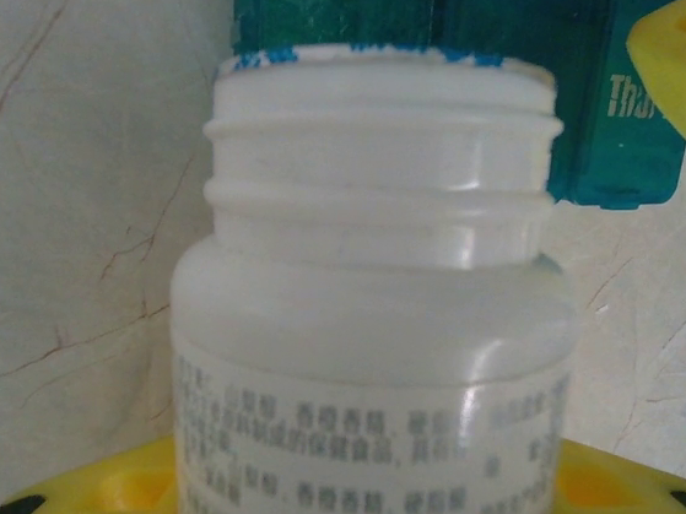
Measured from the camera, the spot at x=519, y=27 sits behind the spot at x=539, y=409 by 24 mm.
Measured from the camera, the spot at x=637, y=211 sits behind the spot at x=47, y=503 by 63 mm.
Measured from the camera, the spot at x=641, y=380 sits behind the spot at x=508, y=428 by 94 mm.
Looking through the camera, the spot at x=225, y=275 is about 54 mm away.
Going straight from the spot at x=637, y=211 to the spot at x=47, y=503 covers 138 mm.
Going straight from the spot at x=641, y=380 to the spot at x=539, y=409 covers 118 mm.
